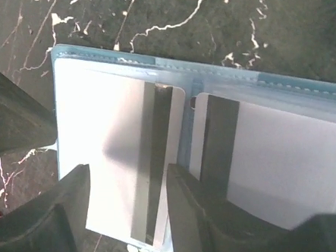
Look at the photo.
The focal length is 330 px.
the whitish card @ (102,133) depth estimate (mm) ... 168
